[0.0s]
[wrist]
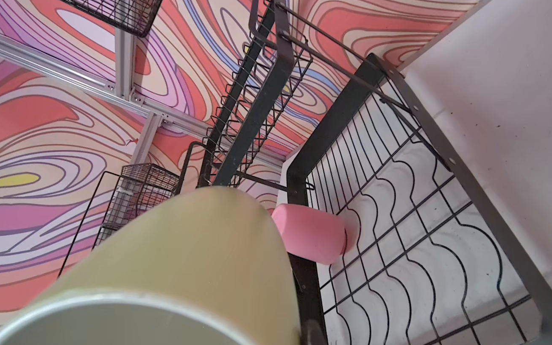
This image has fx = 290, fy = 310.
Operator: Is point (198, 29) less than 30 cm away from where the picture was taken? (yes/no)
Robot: No
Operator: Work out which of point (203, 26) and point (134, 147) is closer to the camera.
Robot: Point (203, 26)
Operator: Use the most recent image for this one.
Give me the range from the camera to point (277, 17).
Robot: 32 cm
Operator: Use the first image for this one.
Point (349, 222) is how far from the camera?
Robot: 45 cm
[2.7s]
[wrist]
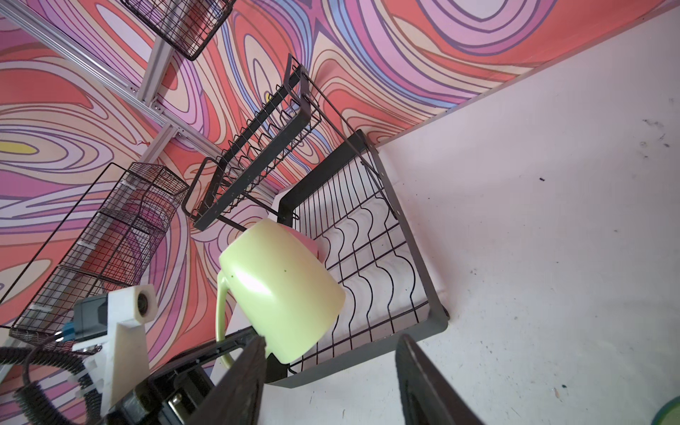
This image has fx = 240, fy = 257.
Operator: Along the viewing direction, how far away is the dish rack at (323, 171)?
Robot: 60 cm
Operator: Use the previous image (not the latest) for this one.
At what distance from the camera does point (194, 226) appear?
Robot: 10 cm
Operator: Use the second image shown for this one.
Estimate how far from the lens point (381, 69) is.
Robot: 47 cm
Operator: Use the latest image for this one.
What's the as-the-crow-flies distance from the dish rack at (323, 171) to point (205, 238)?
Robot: 43 cm
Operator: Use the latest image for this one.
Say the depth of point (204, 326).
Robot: 69 cm
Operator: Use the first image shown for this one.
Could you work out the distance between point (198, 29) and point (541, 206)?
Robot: 58 cm
